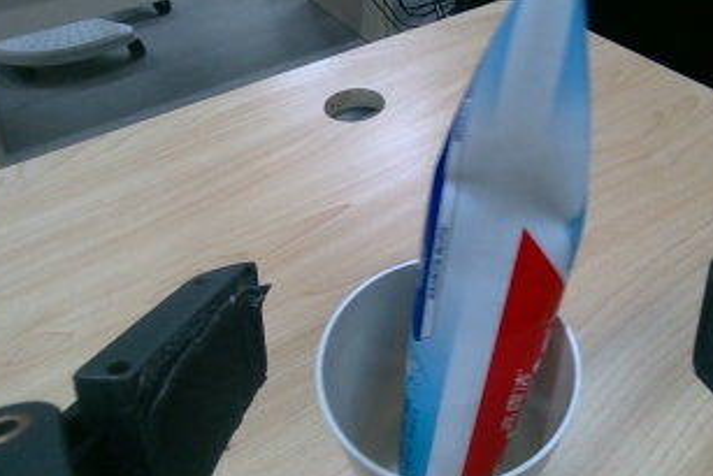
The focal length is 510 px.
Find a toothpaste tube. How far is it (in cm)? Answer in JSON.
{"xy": [512, 168], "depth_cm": 12.1}
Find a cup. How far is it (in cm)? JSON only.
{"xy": [368, 330], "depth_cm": 17.1}
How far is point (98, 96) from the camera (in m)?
1.587
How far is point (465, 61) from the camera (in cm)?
45.8
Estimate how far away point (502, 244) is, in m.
0.132
